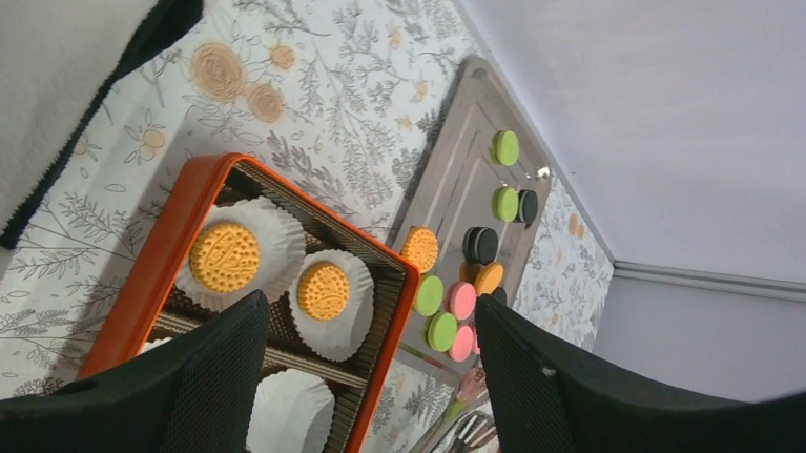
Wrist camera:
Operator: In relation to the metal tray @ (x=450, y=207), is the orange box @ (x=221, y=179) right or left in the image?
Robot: Left
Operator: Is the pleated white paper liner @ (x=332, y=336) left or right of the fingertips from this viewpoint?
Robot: Left
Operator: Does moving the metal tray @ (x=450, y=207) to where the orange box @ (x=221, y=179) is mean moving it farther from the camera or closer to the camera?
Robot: Closer
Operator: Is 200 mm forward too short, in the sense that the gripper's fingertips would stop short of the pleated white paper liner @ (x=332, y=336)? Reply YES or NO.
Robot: NO
